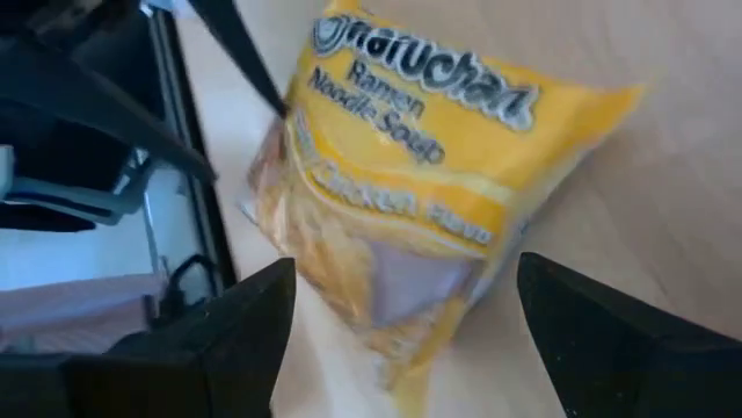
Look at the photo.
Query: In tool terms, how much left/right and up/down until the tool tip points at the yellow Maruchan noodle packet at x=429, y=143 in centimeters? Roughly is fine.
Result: 1 right; 4 up
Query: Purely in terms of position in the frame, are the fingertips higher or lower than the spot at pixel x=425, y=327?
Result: higher
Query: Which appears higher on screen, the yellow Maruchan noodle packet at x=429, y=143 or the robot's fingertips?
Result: the yellow Maruchan noodle packet at x=429, y=143
